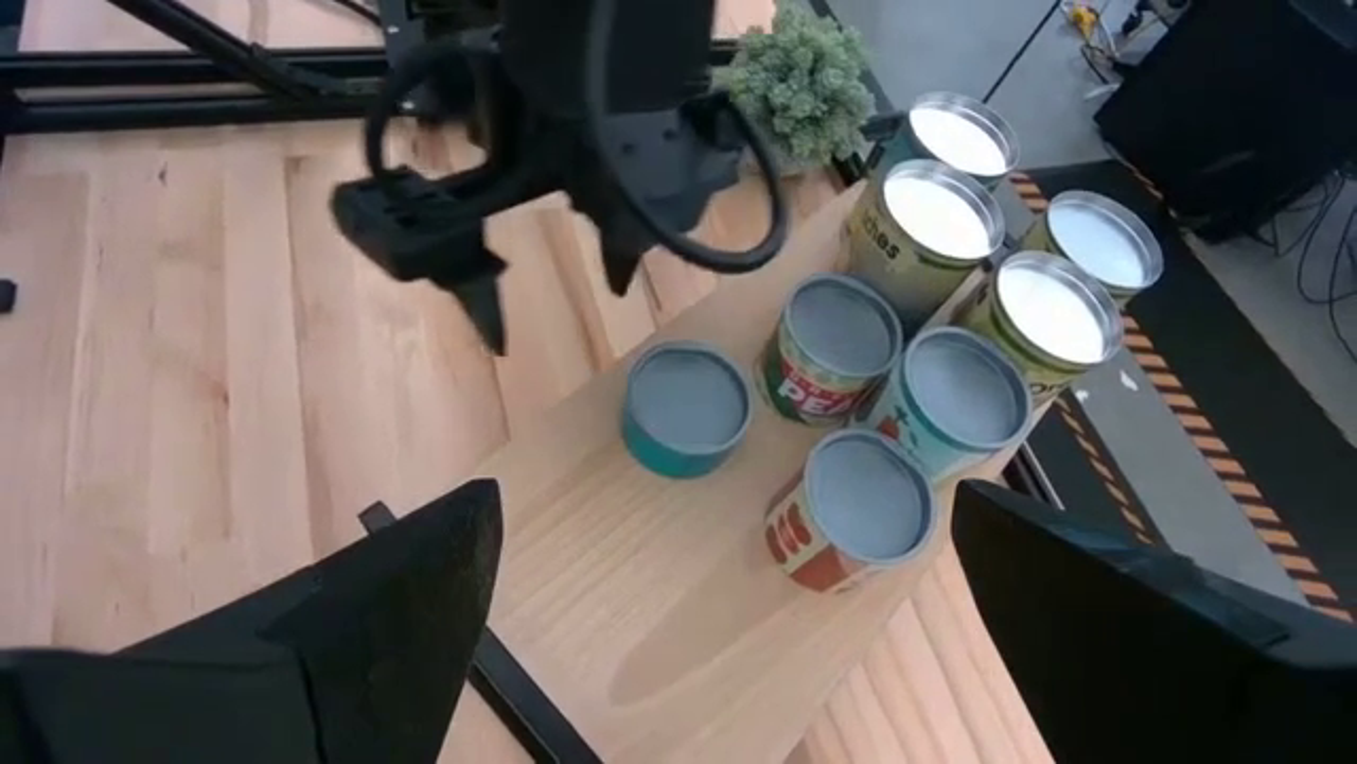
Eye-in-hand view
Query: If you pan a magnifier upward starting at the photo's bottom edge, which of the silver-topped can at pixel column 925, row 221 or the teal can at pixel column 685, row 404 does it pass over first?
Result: the teal can
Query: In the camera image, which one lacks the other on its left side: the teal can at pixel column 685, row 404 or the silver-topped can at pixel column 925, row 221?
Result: the teal can
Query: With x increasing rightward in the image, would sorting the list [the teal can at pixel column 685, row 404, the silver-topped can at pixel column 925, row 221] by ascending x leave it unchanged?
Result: yes
